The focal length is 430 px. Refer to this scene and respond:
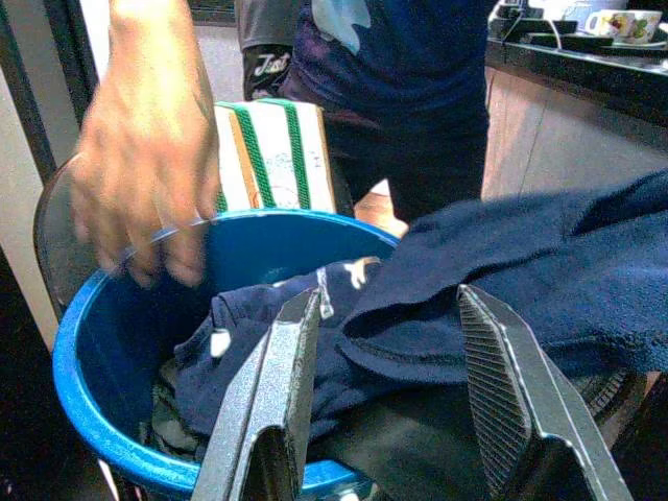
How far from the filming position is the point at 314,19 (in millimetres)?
589

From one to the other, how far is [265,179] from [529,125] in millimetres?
662

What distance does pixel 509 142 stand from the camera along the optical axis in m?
0.962

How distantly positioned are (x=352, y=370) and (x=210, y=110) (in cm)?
17.9

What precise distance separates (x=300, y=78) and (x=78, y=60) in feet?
1.526

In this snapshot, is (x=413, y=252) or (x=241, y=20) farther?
(x=241, y=20)

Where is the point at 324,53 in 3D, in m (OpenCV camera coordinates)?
(-0.020, -0.281, 0.608)

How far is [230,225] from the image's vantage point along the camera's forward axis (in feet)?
1.504

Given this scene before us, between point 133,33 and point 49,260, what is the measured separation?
0.274 m

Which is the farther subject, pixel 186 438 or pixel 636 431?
pixel 636 431

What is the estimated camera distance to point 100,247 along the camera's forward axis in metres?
0.296

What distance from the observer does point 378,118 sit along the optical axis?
2.150ft

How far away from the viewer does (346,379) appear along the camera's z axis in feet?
0.759

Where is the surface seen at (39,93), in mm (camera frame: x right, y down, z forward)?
(-525, -275, 746)

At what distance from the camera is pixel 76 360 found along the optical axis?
25.7 cm

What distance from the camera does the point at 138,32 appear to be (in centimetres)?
24.9

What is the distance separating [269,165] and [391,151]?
27.7cm

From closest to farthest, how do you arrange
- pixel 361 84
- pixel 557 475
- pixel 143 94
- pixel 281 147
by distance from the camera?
1. pixel 557 475
2. pixel 143 94
3. pixel 281 147
4. pixel 361 84

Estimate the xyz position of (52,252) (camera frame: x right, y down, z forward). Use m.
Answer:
(-0.283, 0.002, 0.422)

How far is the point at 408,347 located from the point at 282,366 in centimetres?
14.4

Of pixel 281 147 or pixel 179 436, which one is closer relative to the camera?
pixel 179 436

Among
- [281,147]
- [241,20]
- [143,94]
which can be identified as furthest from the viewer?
[241,20]

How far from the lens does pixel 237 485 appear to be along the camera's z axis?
0.062 metres
